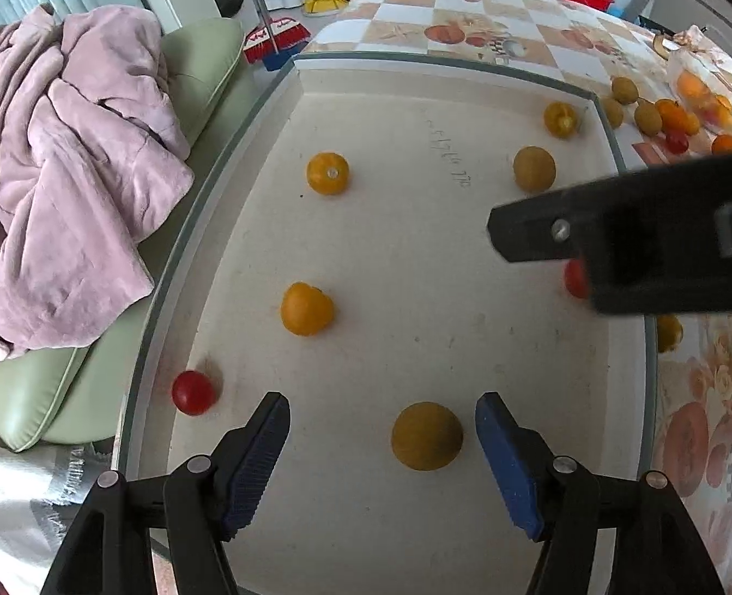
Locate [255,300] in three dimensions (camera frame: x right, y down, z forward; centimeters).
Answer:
(-5.4, 0.1, 15.7)

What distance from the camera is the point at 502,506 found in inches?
4.41

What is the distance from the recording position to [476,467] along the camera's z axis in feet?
0.393

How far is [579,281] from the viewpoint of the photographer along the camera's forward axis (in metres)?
0.130

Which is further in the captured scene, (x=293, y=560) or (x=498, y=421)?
(x=293, y=560)

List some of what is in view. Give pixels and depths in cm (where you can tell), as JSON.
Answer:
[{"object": "red tomato", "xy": [192, 392], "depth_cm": 12.9}, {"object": "yellow-brown round fruit", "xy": [427, 443], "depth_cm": 11.7}, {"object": "shallow white tray", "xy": [270, 101], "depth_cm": 17.9}, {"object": "pink blanket", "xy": [52, 182]}]

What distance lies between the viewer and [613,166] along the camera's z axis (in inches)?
5.42

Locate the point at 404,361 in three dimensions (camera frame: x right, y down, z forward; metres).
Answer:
(0.016, 0.027, 0.139)

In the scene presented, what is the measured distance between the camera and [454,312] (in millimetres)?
144

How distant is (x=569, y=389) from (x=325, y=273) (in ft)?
0.412

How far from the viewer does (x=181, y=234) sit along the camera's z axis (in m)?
0.140

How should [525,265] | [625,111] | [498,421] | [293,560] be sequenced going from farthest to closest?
[625,111] > [525,265] > [293,560] > [498,421]

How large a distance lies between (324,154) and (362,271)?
64 mm

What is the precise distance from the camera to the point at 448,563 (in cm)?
10.5

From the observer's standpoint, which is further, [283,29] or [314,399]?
[283,29]

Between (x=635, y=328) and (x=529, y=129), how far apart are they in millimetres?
144

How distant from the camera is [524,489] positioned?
6.4 centimetres

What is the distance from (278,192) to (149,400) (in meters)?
0.128
